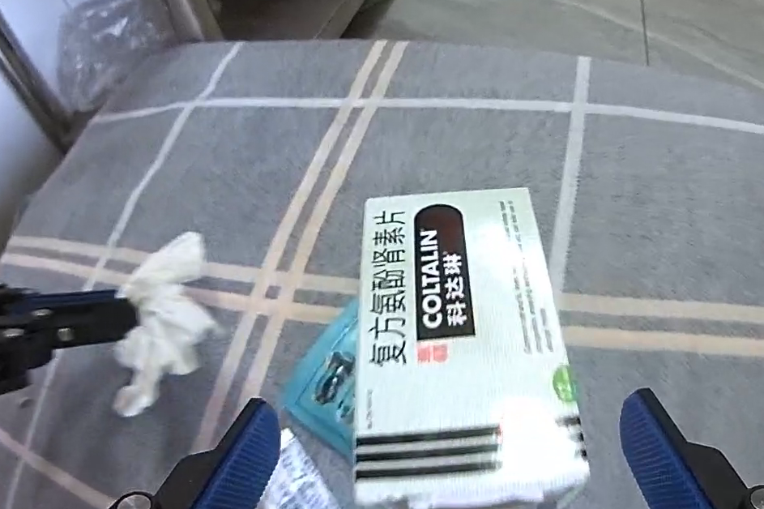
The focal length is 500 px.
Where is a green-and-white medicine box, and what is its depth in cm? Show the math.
Pixel: (464, 352)
Opposite edges: (357, 365), (566, 349)
Apparent size = √((566 − 357)² + (365 − 349)²) = 210 px
Real size ≈ 6.9 cm
Distance = focal length × real size / apparent size = 500 × 6.9 / 210 = 16.4 cm
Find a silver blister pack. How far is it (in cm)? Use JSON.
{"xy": [310, 506], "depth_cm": 15.7}
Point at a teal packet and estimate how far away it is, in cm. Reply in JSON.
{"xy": [322, 376], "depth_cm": 18.8}
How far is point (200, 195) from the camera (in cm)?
25.3
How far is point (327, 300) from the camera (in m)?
0.21
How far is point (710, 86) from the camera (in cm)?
25.6
